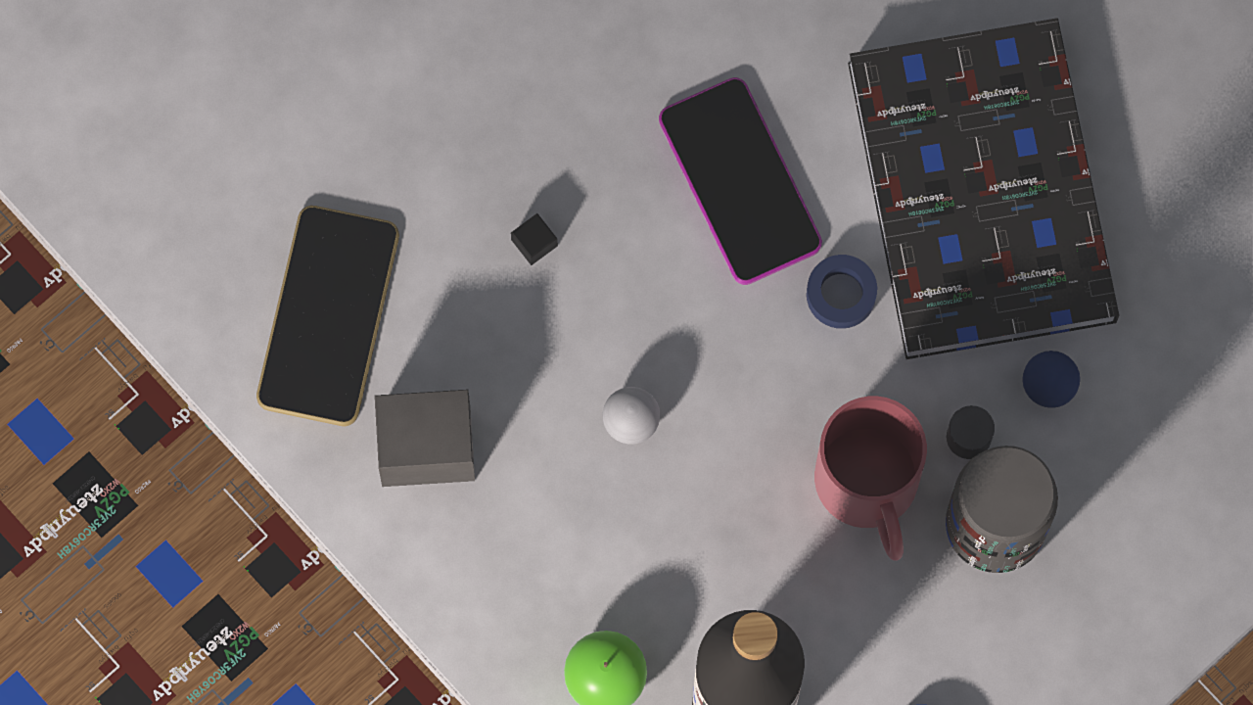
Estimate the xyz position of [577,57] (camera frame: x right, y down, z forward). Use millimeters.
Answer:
(-38, -224, 4005)

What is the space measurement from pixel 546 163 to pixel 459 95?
85mm

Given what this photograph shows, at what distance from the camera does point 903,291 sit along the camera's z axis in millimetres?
3939

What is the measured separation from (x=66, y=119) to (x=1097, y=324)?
794 mm

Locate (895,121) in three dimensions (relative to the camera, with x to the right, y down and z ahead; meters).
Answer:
(0.202, -0.173, 3.969)

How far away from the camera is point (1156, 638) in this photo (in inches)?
153.74

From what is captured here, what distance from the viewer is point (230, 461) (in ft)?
15.181

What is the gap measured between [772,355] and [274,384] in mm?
373

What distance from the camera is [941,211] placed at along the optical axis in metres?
3.953

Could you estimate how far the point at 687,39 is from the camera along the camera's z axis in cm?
400.9

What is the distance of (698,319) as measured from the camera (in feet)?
12.989

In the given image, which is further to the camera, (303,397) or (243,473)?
(243,473)

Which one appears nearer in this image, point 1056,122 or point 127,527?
point 1056,122

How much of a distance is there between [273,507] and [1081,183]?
962 mm

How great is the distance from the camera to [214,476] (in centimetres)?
462.4

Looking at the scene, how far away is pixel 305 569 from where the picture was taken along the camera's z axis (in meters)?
4.605

